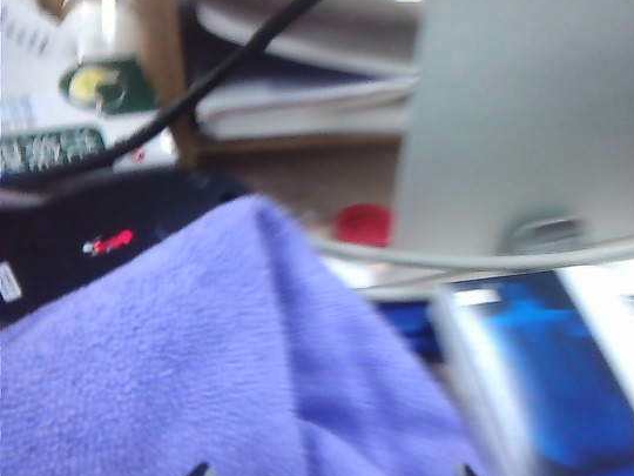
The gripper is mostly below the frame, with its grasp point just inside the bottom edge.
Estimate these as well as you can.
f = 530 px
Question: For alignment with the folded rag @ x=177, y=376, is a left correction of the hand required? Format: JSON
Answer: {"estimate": true}

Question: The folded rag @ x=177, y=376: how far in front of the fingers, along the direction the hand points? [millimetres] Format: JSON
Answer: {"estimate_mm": 47}

